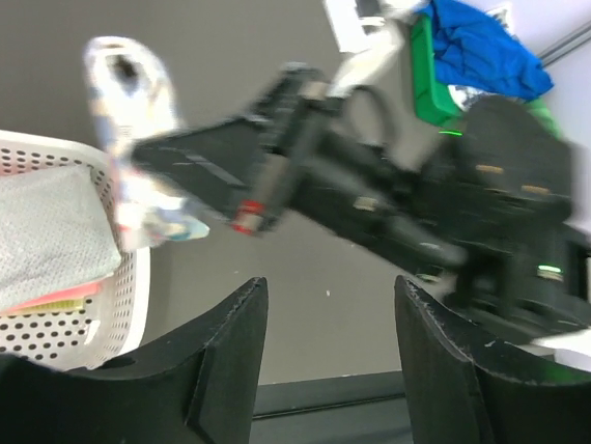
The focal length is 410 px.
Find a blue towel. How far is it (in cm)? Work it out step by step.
Position in the image: (475, 53)
Edges: (469, 85), (497, 22)
Size in the image = √((497 − 469)² + (85 − 22)²) = 69 px
True size ≈ 14.1 cm
Depth = focal length × true size / size in the image = 410 × 14.1 / 69 = 83.8 cm
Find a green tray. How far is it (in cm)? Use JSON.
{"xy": [437, 108], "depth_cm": 77.1}
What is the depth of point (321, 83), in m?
0.22
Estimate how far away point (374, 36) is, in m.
0.23
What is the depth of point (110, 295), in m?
0.44
